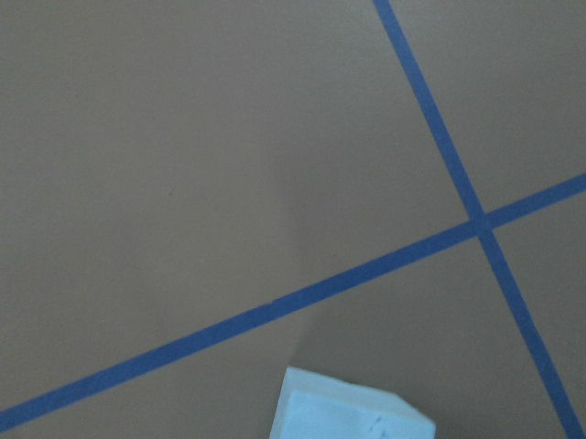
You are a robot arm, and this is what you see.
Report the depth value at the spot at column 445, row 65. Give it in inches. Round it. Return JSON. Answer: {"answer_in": 10}
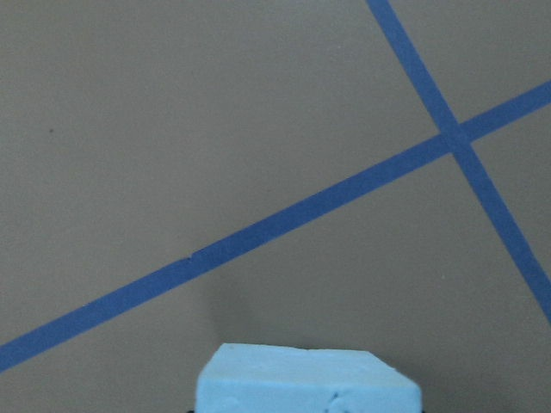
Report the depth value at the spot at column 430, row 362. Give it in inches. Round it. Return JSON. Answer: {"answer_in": 7}
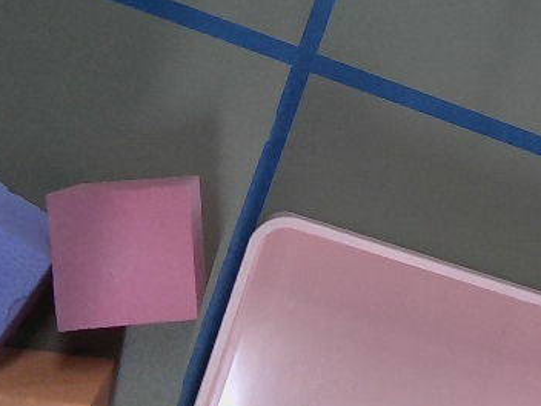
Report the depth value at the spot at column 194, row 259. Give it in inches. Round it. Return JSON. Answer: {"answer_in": 12}
